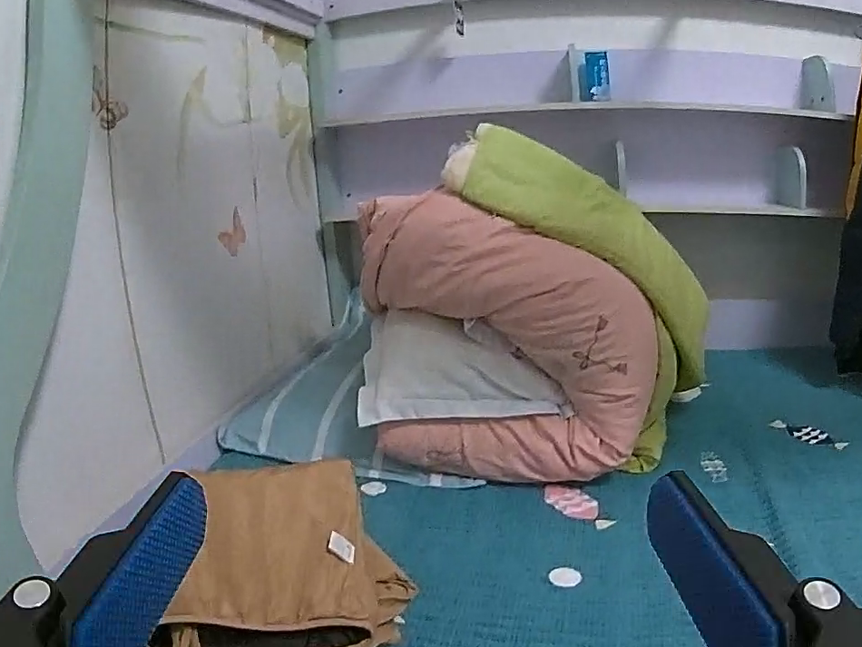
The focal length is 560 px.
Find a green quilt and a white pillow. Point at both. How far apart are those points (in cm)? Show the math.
Green quilt: at (599, 226), depth ~ 94.3 cm
White pillow: at (445, 380), depth ~ 91.6 cm
Difference in the image plane ~ 38.2 cm
Depth difference = 94.3 - 91.6 = 2.7 cm
Total distance = sqrt(difference in the image plane**2 + depth difference**2) = sqrt(38.2**2 + 2.7**2) = 38.3 cm
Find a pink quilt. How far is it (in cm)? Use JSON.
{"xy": [609, 374], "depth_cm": 83.8}
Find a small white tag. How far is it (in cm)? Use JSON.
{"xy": [342, 545], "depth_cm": 55.0}
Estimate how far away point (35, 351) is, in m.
0.564
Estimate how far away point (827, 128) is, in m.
1.068
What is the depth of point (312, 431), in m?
0.990
